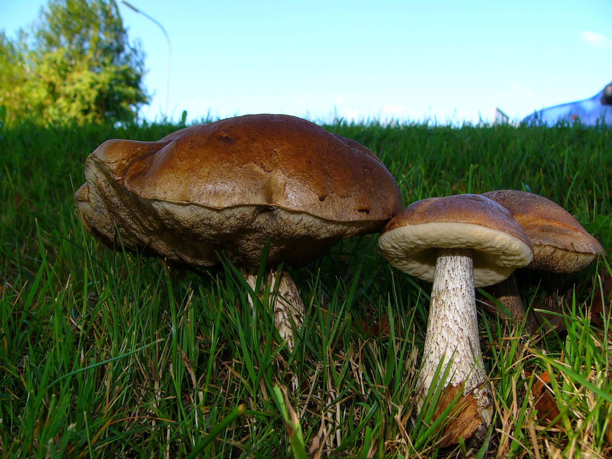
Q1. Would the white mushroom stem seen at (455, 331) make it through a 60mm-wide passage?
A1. yes

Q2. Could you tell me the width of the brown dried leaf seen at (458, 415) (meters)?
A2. approx. 0.026m

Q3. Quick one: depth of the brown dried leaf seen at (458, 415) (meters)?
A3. approx. 0.200m

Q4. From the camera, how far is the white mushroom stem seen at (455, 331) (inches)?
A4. approx. 8.7in

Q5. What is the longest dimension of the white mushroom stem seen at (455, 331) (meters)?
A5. approx. 0.093m

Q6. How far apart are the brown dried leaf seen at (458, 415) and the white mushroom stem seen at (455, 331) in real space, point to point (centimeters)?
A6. approx. 4.0cm

